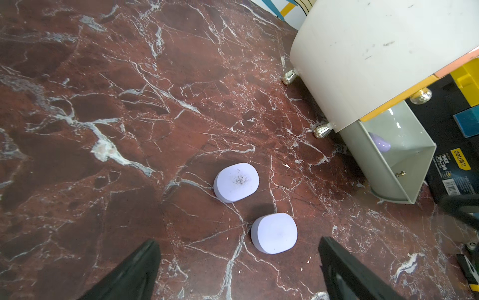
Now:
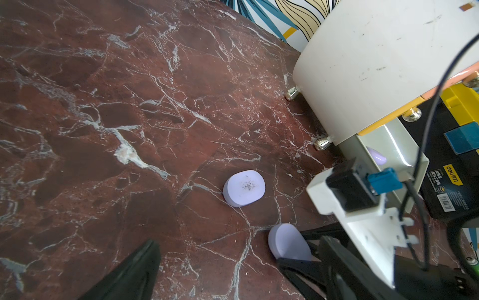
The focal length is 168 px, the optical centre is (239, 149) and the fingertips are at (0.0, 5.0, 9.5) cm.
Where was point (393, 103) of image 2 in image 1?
[400, 84]
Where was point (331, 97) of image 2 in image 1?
[331, 79]
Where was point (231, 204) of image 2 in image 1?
[222, 200]
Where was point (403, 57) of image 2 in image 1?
[415, 28]
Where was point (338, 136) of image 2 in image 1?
[339, 123]
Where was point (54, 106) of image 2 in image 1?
[19, 100]
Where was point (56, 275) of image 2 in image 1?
[29, 285]
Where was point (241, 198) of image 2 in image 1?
[233, 193]
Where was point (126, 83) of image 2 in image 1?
[102, 72]
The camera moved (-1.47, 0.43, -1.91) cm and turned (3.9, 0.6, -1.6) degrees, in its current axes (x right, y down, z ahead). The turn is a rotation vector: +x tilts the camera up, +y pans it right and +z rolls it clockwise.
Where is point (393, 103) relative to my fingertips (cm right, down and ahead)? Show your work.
Same point in image 1: (400, 84)
Lens distortion: small
With the camera's turn undone = (400, 84) rotated by (-3.9, -0.6, 1.6) degrees = (395, 102)
Disparity in x = 395 - 393 = 2 px, too small to triangulate
Depth ~ 20.4 cm
Right of the camera ~ 18.8 cm
Down from the camera ~ -5.2 cm
Offset = (right, down, depth) - fingertips = (18.8, -5.2, 20.4) - (0.0, 5.0, 9.5) = (18.8, -10.2, 10.9) cm
If I closed now, would that point be between the fingertips? no
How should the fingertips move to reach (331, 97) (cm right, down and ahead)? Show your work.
Same point in image 1: (331, 79)
Lens distortion: small
With the camera's turn undone = (331, 79) rotated by (-3.9, -0.6, 1.6) degrees = (328, 95)
Disparity in x = 328 - 331 = -3 px, too small to triangulate
Depth ~ 27.5 cm
Right of the camera ~ 15.2 cm
Down from the camera ~ -7.9 cm
Offset = (right, down, depth) - fingertips = (15.2, -7.9, 27.5) - (0.0, 5.0, 9.5) = (15.2, -12.9, 18.0) cm
If I closed now, would that point be between the fingertips? no
